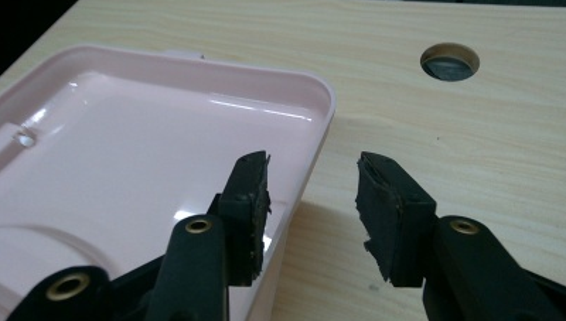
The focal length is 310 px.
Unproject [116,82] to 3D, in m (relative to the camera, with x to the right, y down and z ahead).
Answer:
(-0.121, -0.057, 0.224)

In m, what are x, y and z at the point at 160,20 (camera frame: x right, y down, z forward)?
(-0.164, -0.189, 0.411)

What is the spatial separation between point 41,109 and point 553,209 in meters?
0.359

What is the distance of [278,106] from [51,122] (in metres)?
0.164

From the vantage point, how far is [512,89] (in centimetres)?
24.8

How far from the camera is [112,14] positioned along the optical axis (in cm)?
44.5

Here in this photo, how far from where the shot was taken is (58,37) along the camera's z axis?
1.458ft

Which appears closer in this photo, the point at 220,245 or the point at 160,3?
the point at 220,245

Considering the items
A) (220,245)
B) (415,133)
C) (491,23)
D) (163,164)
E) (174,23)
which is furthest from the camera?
(174,23)

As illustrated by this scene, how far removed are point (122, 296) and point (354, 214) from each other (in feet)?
0.610

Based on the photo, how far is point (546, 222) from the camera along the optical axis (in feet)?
0.643

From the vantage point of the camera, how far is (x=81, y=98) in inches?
8.81

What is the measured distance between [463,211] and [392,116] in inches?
3.69

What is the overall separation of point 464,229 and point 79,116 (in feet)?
0.792

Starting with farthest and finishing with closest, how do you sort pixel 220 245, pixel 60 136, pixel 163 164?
pixel 60 136 > pixel 163 164 > pixel 220 245

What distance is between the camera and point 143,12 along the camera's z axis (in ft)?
1.416

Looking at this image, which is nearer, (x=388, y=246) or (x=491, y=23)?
(x=388, y=246)

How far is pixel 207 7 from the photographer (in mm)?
403

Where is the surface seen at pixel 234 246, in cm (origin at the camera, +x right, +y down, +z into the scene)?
(-1.2, 2.1, 7.6)

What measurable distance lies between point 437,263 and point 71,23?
0.571 meters

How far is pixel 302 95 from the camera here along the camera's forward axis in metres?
0.182

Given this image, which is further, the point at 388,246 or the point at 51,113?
the point at 51,113

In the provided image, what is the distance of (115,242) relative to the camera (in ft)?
0.569
